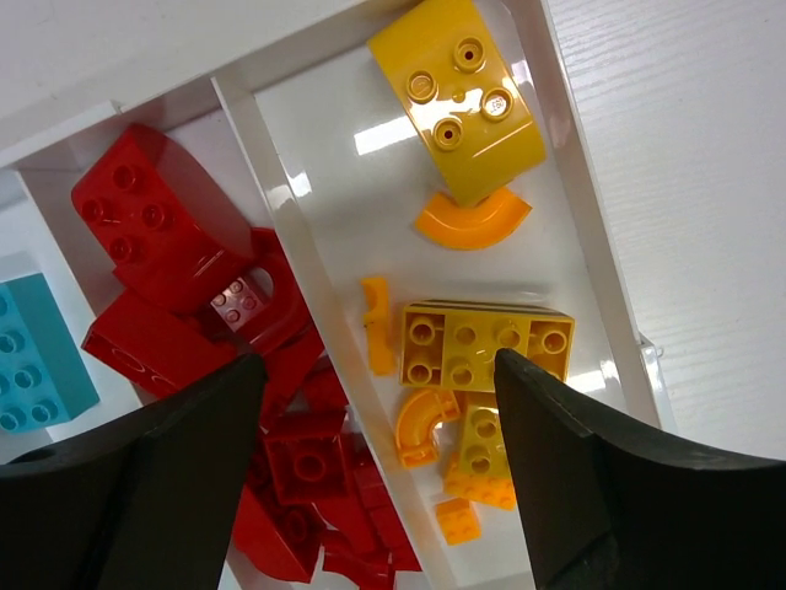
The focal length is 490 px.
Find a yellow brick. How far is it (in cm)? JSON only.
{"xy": [457, 516], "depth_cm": 21.5}
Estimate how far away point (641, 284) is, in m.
0.193
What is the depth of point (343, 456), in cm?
19.6
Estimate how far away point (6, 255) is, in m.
0.211
